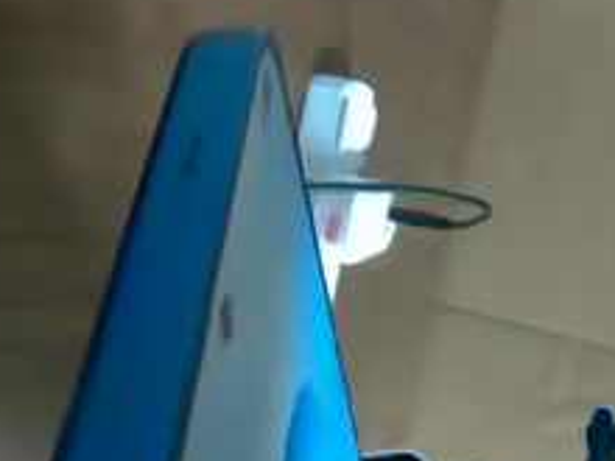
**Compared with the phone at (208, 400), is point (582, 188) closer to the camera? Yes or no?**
No.

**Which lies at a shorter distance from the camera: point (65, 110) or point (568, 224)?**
point (65, 110)

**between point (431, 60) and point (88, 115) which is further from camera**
point (431, 60)

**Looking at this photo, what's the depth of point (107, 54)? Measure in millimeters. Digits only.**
370

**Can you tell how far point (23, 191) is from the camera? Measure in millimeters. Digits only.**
349

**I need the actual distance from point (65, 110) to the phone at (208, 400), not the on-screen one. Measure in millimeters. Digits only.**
309

